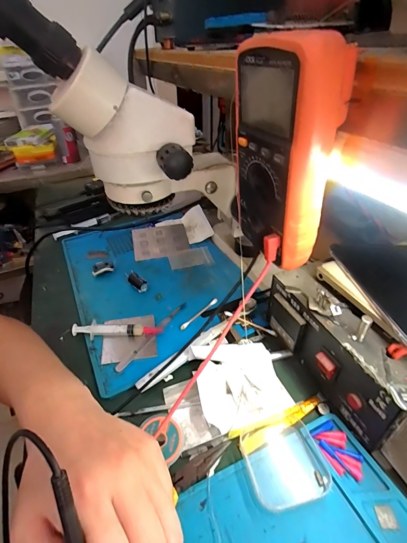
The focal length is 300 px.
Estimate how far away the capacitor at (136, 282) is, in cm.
46.5
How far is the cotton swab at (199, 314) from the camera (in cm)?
41.2
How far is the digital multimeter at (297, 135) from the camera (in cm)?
24.9
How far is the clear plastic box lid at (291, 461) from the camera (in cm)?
26.2
